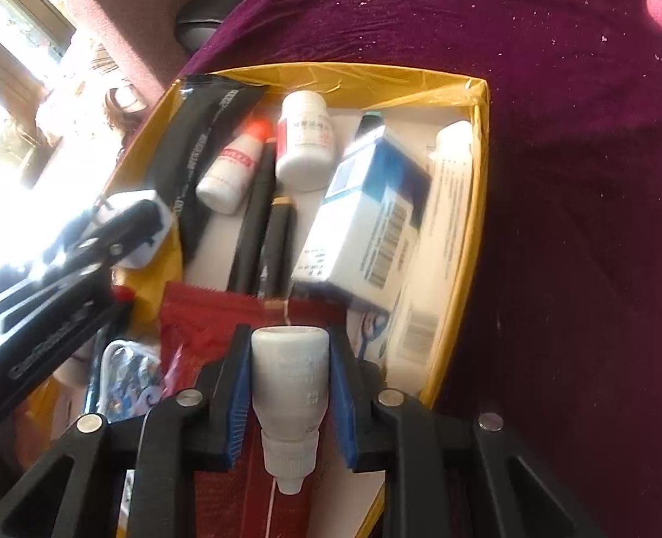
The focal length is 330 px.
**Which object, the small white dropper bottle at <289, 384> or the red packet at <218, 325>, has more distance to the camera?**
red packet

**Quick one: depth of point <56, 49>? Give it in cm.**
159.4

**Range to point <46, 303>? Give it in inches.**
2.8

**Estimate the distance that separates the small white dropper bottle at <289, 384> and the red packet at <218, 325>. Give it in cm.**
4.8

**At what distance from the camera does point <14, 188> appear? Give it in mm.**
1729

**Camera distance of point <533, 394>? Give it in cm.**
12.8

